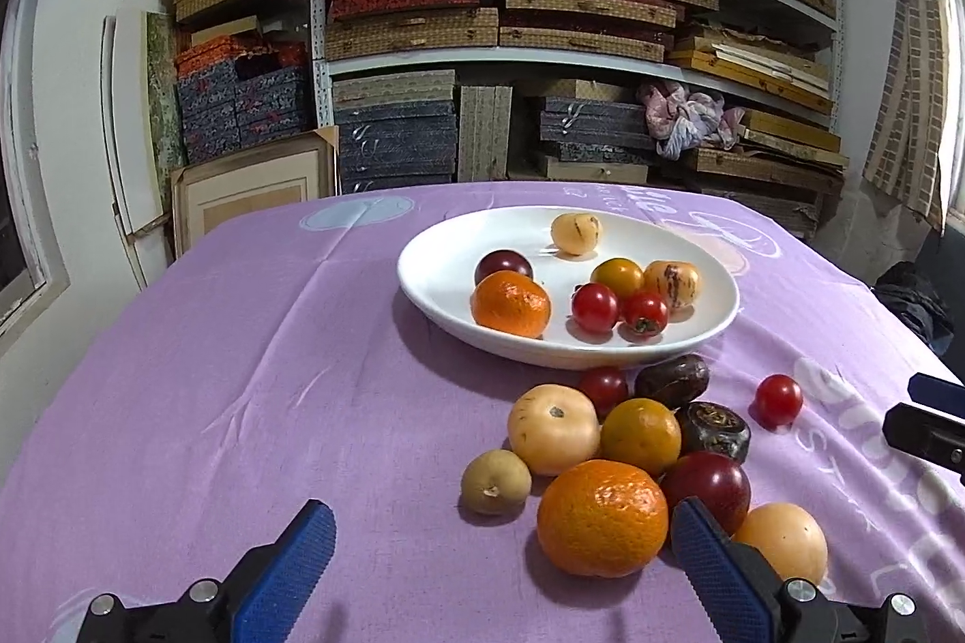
Measured horizontally, which side edge of the photo is a longer distance from the dark red plum: right or left? -> Left
Is the yellow-orange tomato at (641,436) more or less of a hazard to an arm working on the right side of the view than to one on the left? -> More
Should I tell a person facing the camera to turn to their left from the dark red plum to find the cream round fruit at (552,428)? -> No
Would light from a torch held at the small tan fruit at (496,483) have to travel left or right across the picture to reach the yellow-orange tomato at (641,436)? -> Right
From the camera's viewpoint, on which side of the pale peach-coloured fruit at (786,537) is the small tan fruit at (496,483) not located: left or right? -> Right
